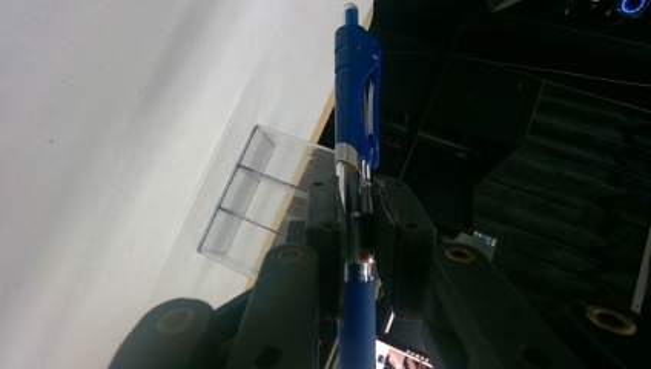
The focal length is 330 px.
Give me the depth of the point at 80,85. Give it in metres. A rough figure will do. 0.15 m
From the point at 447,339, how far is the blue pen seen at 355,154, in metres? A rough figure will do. 0.05 m
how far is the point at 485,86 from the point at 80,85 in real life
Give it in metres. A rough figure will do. 2.14 m
